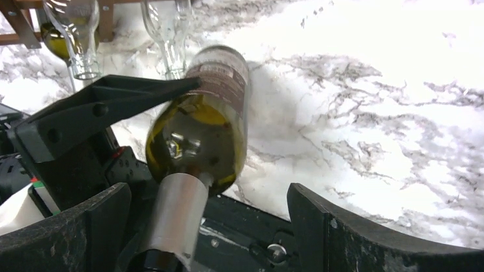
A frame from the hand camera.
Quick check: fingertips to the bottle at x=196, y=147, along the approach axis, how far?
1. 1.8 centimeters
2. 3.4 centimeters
2. 3.4 centimeters
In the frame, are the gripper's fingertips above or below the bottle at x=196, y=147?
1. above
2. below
2. below
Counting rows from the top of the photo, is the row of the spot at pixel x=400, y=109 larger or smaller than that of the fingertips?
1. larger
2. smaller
2. smaller
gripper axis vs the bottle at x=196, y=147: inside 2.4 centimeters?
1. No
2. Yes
2. Yes
